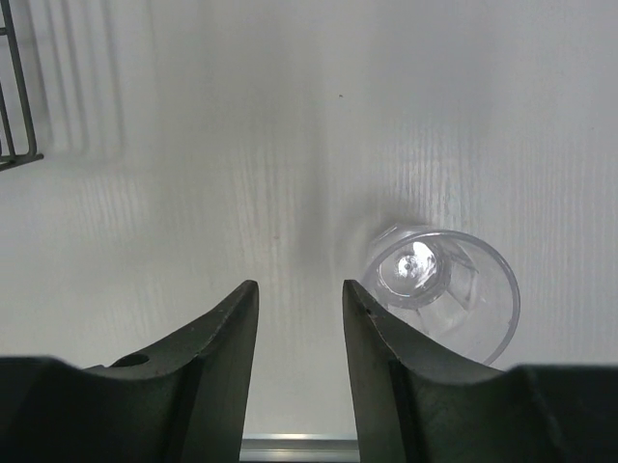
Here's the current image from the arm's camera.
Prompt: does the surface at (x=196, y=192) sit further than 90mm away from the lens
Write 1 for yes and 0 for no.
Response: 1

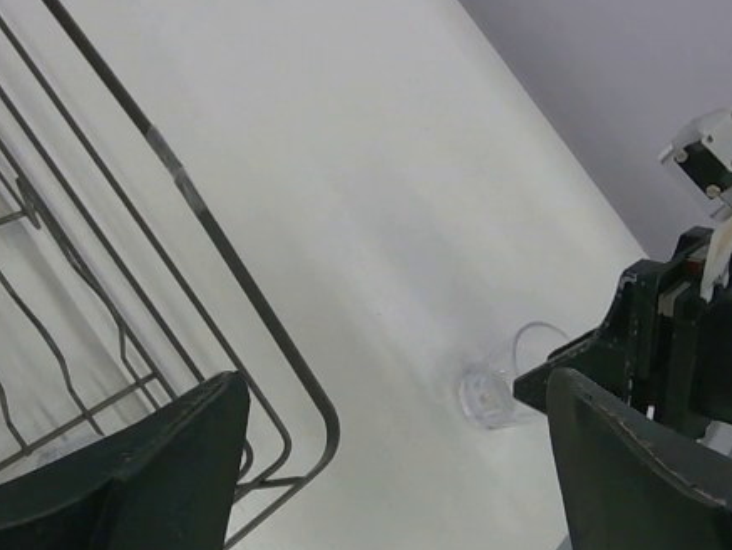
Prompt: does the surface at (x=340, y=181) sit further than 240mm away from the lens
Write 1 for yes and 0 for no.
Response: 1

